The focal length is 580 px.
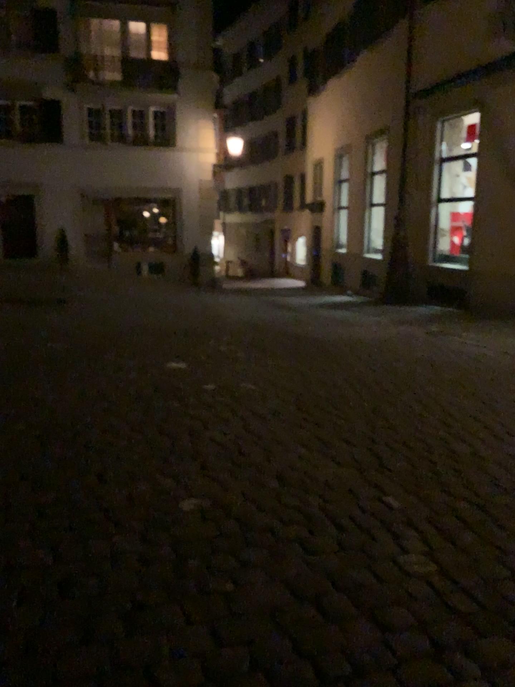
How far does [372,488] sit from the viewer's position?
121 inches

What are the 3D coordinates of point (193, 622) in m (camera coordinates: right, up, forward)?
(-0.22, -0.99, 1.98)

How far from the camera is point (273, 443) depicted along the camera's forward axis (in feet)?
12.1

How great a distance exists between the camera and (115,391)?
4656 mm

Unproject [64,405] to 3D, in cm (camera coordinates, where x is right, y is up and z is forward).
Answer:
(-142, -51, 427)

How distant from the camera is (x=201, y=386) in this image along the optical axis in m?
4.91

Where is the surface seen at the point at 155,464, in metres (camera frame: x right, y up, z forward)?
(-0.57, -0.73, 3.28)

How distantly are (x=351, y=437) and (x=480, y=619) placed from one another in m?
1.84

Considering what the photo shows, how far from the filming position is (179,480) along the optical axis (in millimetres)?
3084

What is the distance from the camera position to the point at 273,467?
130 inches

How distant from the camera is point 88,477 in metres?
3.06

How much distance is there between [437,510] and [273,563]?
3.21ft

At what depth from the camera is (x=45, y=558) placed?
2322 mm

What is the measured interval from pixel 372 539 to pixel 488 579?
1.60 feet

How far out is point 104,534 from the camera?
2.51 meters
